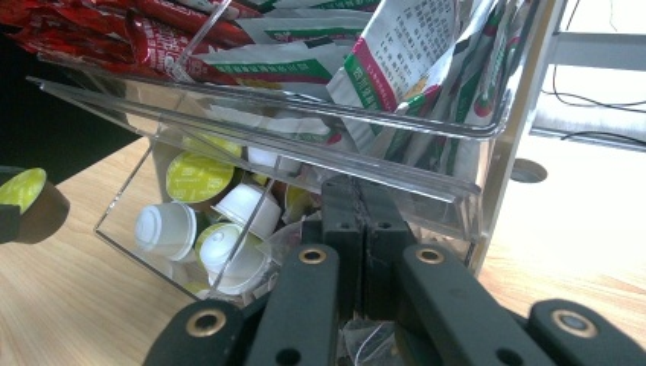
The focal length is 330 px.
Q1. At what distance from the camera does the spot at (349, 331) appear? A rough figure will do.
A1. roughly 185 millimetres

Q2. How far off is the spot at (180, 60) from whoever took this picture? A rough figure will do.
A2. roughly 147 millimetres

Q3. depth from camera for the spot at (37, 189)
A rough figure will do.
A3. roughly 208 millimetres

